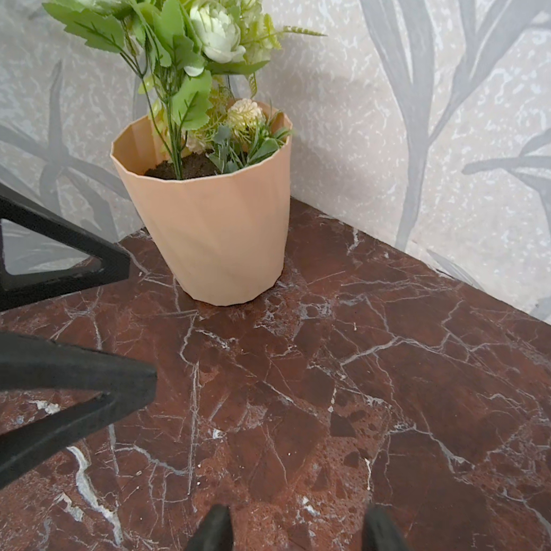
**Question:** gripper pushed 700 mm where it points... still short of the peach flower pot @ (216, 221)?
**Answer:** no

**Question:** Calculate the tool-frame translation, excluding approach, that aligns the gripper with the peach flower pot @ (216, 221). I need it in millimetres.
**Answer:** left: 82 mm, up: 5 mm

